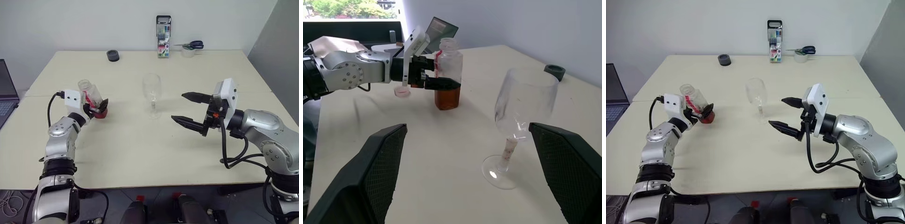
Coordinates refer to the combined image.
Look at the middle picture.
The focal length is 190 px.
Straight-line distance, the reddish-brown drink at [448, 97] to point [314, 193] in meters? 0.283 m
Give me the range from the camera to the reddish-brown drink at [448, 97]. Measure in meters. 0.407 m
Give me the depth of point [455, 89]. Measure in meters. 0.400 m
